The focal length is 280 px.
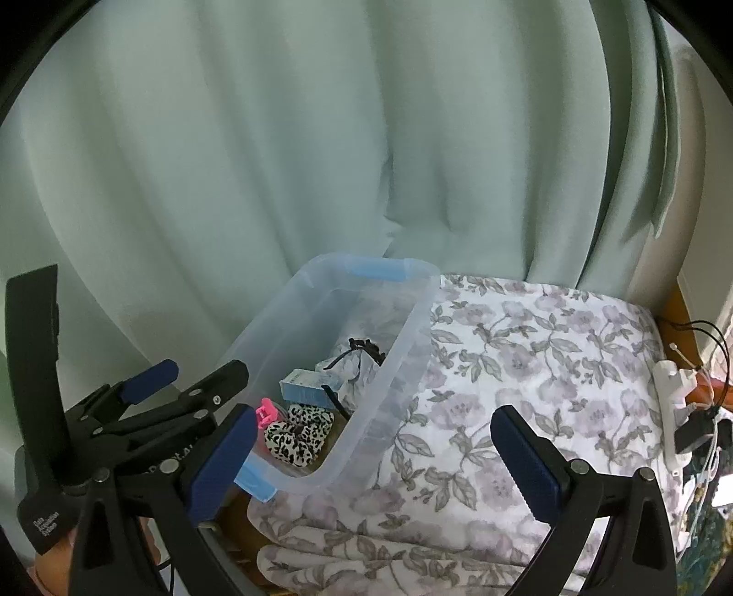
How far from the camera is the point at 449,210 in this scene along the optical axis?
0.442 m

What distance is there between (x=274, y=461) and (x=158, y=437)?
0.637 ft

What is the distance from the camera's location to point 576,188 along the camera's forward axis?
29.7 cm

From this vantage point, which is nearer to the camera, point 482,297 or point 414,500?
point 414,500

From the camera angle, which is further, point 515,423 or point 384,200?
point 384,200

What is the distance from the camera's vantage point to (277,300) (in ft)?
1.232

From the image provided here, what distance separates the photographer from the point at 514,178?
37.4cm

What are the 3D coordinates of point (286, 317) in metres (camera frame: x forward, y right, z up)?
(0.392, -0.122, 0.006)

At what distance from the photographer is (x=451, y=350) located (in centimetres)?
44.5

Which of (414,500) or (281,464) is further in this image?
(414,500)

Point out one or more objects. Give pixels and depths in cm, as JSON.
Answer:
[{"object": "floral cloth", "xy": [527, 358], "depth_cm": 39.4}]

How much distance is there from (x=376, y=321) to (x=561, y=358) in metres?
0.340

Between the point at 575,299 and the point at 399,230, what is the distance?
0.388 metres

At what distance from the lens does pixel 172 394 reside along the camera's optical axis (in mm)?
284

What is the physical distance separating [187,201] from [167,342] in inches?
6.88

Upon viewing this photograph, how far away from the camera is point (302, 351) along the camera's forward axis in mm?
431

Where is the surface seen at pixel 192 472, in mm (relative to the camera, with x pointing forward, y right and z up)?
(61, -52, -44)

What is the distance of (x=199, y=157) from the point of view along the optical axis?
0.257 metres
